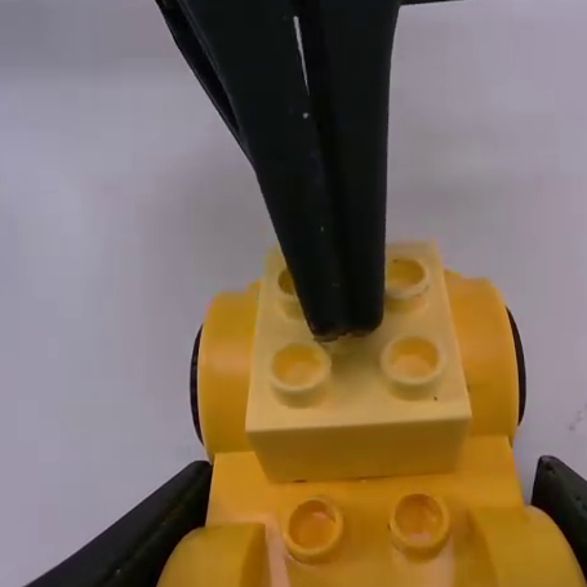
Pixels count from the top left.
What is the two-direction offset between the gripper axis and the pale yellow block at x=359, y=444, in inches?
0.1 inches left, 0.7 inches up
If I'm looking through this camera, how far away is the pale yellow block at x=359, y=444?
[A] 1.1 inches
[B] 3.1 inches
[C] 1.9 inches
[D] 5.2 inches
B
